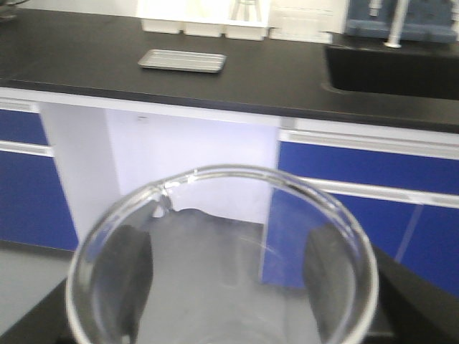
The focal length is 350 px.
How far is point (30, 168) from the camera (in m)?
1.124
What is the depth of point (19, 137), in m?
1.057
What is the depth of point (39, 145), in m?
1.066
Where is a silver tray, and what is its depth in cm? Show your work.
Pixel: (181, 60)
Opposite edges: (141, 58), (224, 64)
Size in pixels = √((224 - 141)² + (64 - 58)²) = 83 px
Real size ≈ 25.0 cm
Distance from the camera = focal length · real size / size in pixels = 350 · 25.0 / 83 = 105.4 cm
